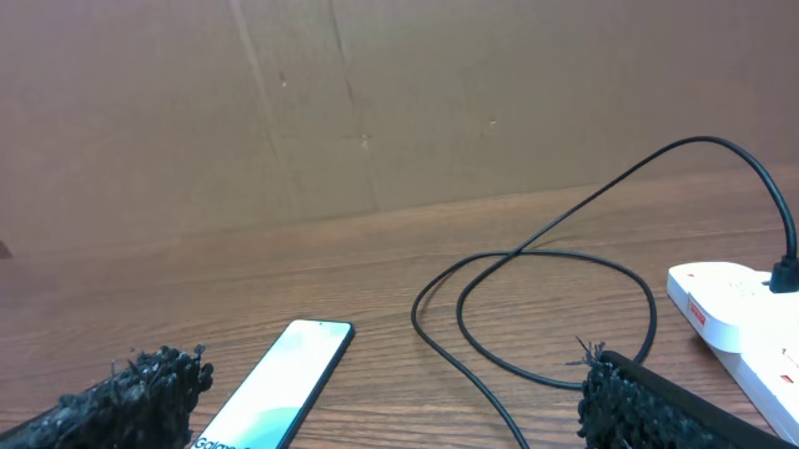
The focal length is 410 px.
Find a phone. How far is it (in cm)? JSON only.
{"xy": [256, 422], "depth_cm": 31.6}
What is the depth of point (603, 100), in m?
0.539
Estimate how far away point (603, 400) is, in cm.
8.9
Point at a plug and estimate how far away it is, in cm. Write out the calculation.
Position in the image: (783, 284)
Endpoints: (784, 256), (784, 292)
Apparent span = 292 - 256 = 36 px
Physical span: about 2.3 cm
Distance = focal length * physical span / apparent span = 410 * 2.3 / 36 = 26.2 cm
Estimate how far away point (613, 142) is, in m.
0.560
